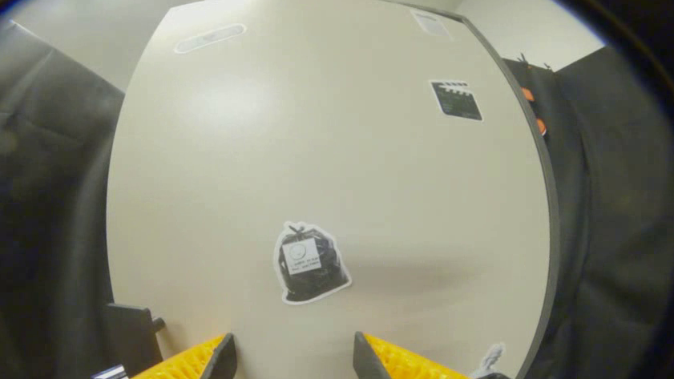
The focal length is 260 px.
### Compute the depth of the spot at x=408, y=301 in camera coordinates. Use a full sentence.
By my estimate, the spot at x=408, y=301 is 153 mm from the camera.

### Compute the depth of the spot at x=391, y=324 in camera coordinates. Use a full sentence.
By my estimate, the spot at x=391, y=324 is 149 mm from the camera.

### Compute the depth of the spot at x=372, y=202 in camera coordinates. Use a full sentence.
By my estimate, the spot at x=372, y=202 is 171 mm from the camera.

